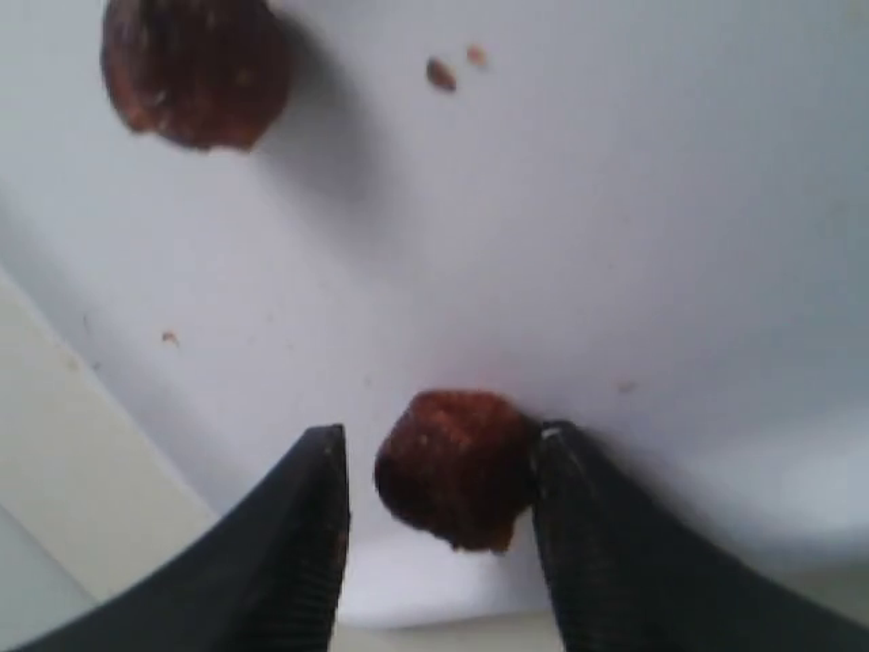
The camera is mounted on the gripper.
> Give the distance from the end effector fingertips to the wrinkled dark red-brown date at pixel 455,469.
0.3cm
